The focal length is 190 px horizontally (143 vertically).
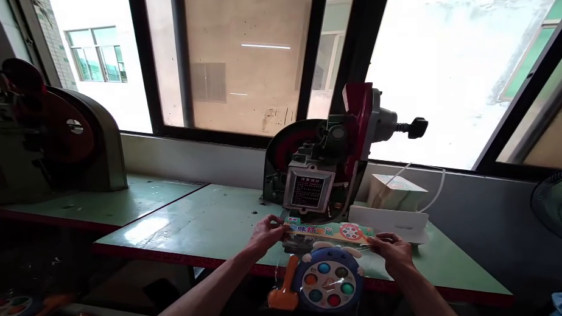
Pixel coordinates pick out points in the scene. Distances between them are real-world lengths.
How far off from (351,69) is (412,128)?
0.619 metres

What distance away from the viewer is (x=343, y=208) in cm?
42.0

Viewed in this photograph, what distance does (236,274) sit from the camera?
1.035 ft

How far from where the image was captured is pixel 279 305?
331 millimetres

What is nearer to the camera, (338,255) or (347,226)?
(338,255)

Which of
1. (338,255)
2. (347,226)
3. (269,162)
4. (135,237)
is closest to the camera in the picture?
(338,255)

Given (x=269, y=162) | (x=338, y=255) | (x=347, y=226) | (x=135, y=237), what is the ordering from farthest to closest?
(x=269, y=162) > (x=135, y=237) > (x=347, y=226) > (x=338, y=255)

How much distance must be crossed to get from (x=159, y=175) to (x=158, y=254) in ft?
2.998

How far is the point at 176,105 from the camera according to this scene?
1176mm

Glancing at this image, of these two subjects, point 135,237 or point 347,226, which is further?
point 135,237

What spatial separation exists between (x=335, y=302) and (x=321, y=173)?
1.183ft

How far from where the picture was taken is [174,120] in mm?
1218

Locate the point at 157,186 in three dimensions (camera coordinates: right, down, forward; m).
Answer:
(-0.619, 0.200, 1.058)

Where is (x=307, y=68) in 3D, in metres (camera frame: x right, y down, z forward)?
(0.130, -0.519, 0.924)

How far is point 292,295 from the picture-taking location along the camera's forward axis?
34.3cm

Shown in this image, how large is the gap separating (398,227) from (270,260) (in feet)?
1.373

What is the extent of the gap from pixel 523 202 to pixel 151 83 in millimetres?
1996

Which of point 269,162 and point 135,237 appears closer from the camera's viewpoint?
point 135,237

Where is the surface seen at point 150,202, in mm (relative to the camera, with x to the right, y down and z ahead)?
(-554, 263, 888)

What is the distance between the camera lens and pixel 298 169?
388 mm

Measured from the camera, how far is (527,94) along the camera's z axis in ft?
2.311

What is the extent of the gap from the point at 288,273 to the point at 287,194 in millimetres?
236

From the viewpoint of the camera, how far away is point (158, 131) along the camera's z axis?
1301 millimetres
